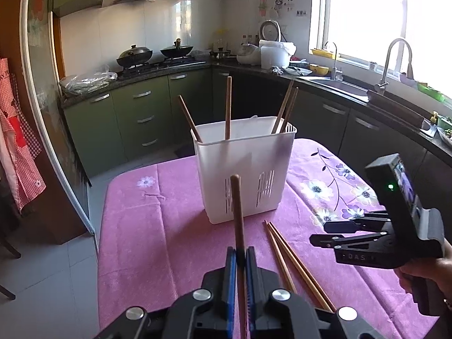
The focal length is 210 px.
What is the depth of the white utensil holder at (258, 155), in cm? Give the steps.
True span ≈ 13.6 cm
Edges: (199, 175), (289, 160)
Apparent span = √((289 - 199)² + (175 - 160)²) = 91 px
Depth = focal length · true span / apparent span = 210 · 13.6 / 91 = 31.4 cm
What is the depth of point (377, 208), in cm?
39.6
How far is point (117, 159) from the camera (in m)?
1.597
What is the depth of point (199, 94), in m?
1.678
